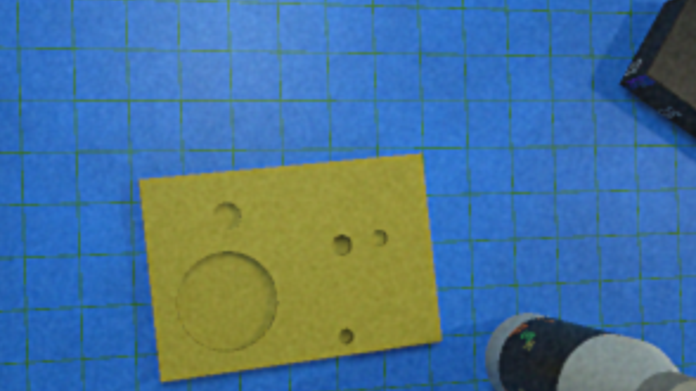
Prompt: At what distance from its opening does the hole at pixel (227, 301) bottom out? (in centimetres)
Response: 0.5 cm.

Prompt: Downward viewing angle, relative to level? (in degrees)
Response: 77 deg.

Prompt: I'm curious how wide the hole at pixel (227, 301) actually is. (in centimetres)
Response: 4.4 cm.

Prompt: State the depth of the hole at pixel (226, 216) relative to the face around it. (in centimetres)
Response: 0.4 cm.

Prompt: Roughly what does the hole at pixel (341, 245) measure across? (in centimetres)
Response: 0.9 cm.

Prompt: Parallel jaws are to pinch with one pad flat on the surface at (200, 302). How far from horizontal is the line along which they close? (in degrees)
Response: 90 deg.

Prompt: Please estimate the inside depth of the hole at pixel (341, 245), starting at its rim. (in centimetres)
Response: 0.6 cm.

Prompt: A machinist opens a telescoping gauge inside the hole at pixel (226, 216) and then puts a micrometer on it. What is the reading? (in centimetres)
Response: 1.2 cm.

